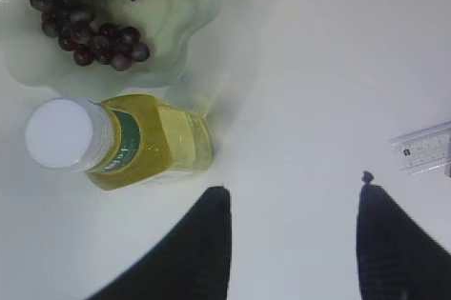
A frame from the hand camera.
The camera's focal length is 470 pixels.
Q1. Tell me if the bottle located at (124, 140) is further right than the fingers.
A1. No.

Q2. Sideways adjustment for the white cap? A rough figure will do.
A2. Left 12 centimeters.

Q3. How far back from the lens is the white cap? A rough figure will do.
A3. 25 centimeters.

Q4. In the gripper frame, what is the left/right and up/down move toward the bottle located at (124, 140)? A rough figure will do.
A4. Left 10 centimeters, then down 5 centimeters.

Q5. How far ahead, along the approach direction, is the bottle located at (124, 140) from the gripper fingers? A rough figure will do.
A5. 15 centimeters.

